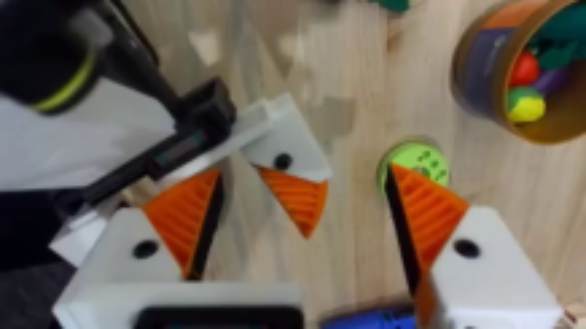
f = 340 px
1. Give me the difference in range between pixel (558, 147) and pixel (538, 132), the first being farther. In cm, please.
~11.1 cm
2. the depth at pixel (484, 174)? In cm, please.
~45.8 cm
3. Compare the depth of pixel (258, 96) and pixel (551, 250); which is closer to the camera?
Pixel (258, 96)
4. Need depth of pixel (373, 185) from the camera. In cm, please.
~43.6 cm
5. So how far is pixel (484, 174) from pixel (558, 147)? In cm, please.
~10.8 cm
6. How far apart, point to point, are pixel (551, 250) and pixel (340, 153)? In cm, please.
~41.4 cm
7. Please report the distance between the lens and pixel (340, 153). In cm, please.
~41.0 cm
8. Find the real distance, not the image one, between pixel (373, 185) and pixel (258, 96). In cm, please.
~18.8 cm
